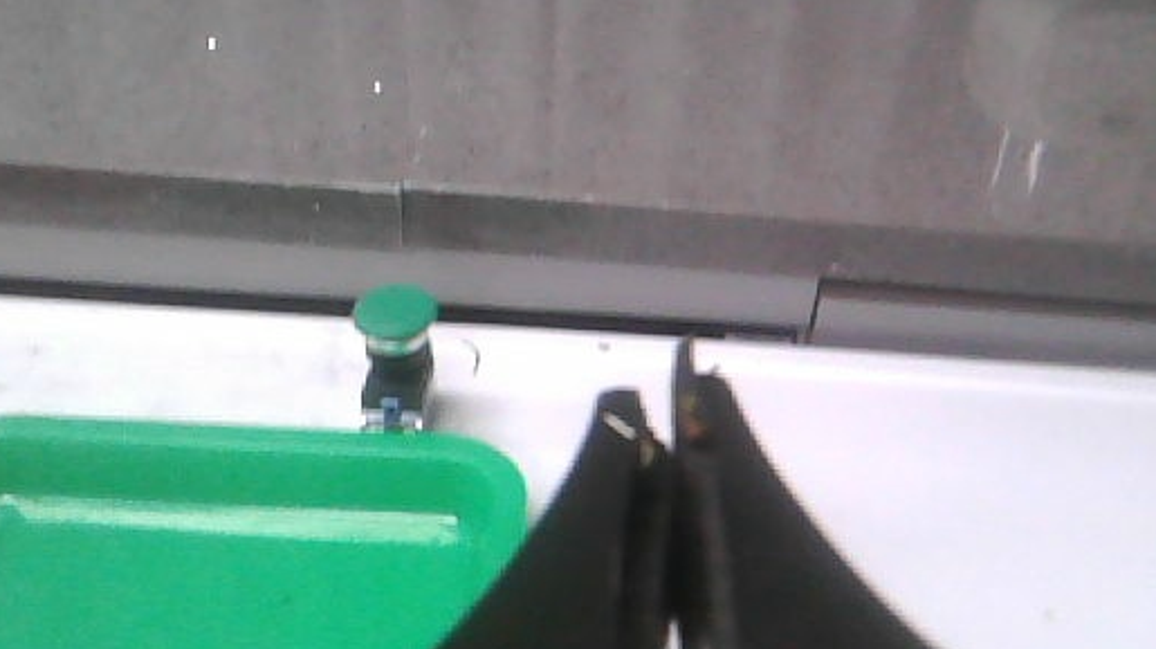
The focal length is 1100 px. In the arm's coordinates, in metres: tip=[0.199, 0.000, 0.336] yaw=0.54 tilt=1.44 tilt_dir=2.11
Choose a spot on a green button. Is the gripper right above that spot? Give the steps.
Green button: pixel (396, 311)
Spot straight below the gripper: below the image
Gap right in the image: about -0.112 m
Gap up in the image: about 0.332 m
Image right, in the arm's axes = (cos(yaw), sin(yaw)) = (cos(0.54), sin(0.54)) = (0.858, 0.514)
Image up, in the arm's axes = (-sin(yaw), cos(yaw)) = (-0.514, 0.858)
Move = gap right * image right + gap up * image up = -0.112 * (0.858, 0.514) + 0.332 * (-0.514, 0.858) = (-0.267, 0.227) m
New position = tip + move = (0.199, 0.000) + (-0.267, 0.227) = (-0.068, 0.227) m
Distance to move = sqrt((-0.267)^2 + 0.227^2) = 0.350 m
Lined up (within 0.02 m)? 0.350 >= 0.02, so no
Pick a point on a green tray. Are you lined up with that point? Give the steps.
Green tray: pixel (142, 573)
Spot straight below the gripper: below the image
Gap right in the image: about -0.203 m
Gap up in the image: about 0.242 m
Image right, in the arm's axes = (cos(yaw), sin(yaw)) = (cos(0.54), sin(0.54)) = (0.858, 0.514)
Image up, in the arm's axes = (-sin(yaw), cos(yaw)) = (-0.514, 0.858)
Move = gap right * image right + gap up * image up = -0.203 * (0.858, 0.514) + 0.242 * (-0.514, 0.858) = (-0.299, 0.103) m
New position = tip + move = (0.199, 0.000) + (-0.299, 0.103) = (-0.100, 0.103) m
Distance to move = sqrt((-0.299)^2 + 0.103^2) = 0.316 m
Lined up (within 0.02 m)? 0.316 >= 0.02, so no
